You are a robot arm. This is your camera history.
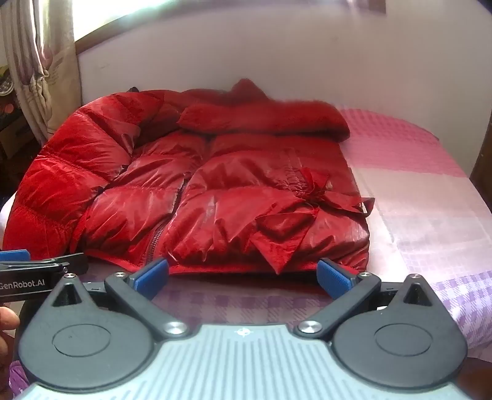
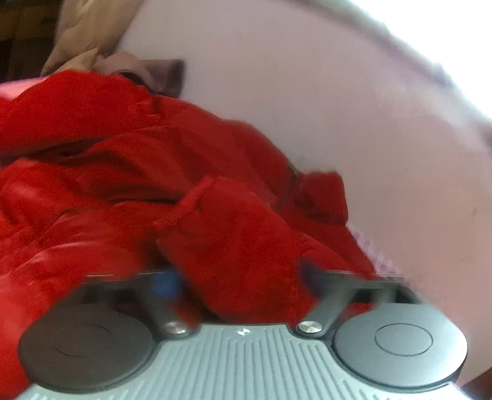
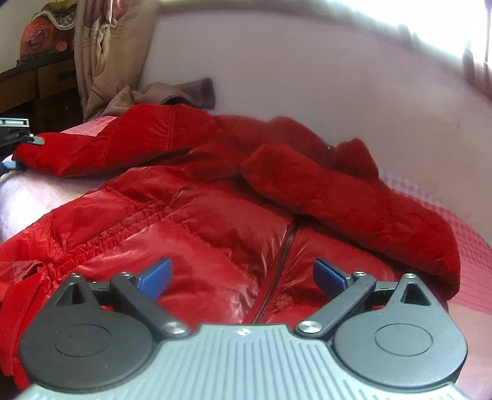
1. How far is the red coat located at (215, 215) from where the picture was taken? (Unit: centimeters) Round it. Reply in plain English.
In camera coordinates, the red coat located at (215, 215) has a depth of 23 centimeters.
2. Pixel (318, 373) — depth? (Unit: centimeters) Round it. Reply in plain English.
From the look of it, pixel (318, 373) is 4 centimeters from the camera.
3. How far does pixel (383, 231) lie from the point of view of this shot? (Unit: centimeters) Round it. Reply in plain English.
Pixel (383, 231) sits 23 centimeters from the camera.
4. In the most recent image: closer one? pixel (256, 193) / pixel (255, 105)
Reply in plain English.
Of pixel (256, 193) and pixel (255, 105), the shallower in depth is pixel (256, 193).
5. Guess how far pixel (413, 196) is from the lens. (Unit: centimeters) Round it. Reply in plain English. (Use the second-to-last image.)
Relative to the camera, pixel (413, 196) sits at a depth of 31 centimeters.
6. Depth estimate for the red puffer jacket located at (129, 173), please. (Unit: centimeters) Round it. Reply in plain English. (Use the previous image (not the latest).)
The picture puts the red puffer jacket located at (129, 173) at a depth of 15 centimeters.
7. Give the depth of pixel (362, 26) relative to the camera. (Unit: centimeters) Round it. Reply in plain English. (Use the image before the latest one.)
The picture puts pixel (362, 26) at a depth of 26 centimeters.
